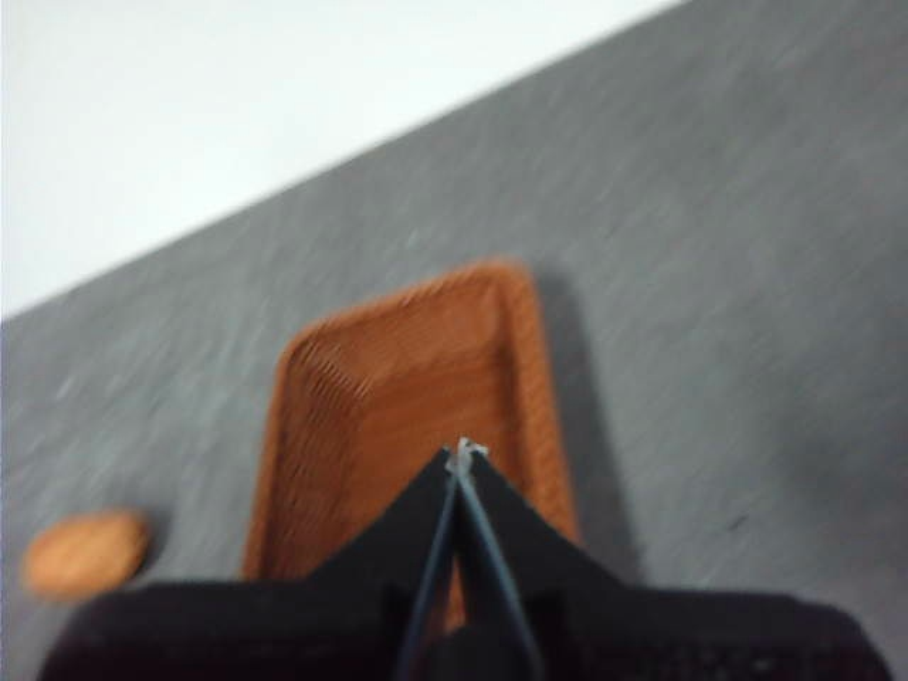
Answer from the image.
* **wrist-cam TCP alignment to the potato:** 10.6 in left and 9.4 in down
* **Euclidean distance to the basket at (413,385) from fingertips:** 13.3 in
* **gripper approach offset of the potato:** 10.1 in
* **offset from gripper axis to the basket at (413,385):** 1.5 in left and 5.1 in down
